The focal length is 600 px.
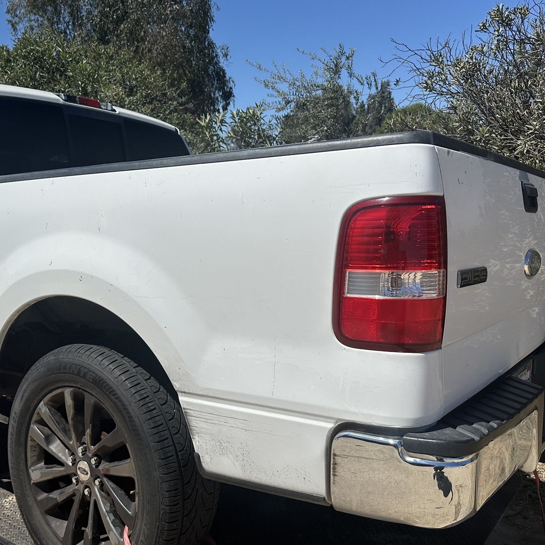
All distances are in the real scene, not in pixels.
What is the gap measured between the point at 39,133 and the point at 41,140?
0.04 metres

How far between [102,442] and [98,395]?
0.56 feet

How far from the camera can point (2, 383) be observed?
108 inches

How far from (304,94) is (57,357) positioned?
982 cm

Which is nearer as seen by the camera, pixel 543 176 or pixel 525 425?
pixel 525 425

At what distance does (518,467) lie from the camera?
1.97 m

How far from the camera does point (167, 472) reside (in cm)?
192

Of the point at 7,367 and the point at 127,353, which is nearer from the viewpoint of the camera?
the point at 127,353

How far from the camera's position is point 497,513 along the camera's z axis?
2.63 metres

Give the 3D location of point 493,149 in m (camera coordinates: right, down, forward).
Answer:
(2.12, -1.18, 5.84)

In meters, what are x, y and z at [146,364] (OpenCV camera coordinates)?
(-0.47, 0.34, 2.24)

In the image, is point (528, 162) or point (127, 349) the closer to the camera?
point (127, 349)

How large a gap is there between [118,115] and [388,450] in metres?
3.19

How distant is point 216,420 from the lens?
1.89m

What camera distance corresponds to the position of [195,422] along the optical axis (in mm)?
1937

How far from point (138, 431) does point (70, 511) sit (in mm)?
600

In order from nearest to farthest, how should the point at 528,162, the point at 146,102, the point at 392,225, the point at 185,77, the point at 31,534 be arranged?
the point at 392,225
the point at 31,534
the point at 528,162
the point at 146,102
the point at 185,77

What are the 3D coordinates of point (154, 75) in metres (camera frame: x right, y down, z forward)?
(-2.52, -4.19, 12.74)

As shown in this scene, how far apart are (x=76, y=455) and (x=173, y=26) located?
751 inches

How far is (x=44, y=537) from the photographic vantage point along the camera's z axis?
2226 mm

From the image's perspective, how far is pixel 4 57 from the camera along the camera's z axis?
10.1 metres

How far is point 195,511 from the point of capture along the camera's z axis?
201cm

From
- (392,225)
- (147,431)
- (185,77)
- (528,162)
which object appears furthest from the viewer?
(185,77)
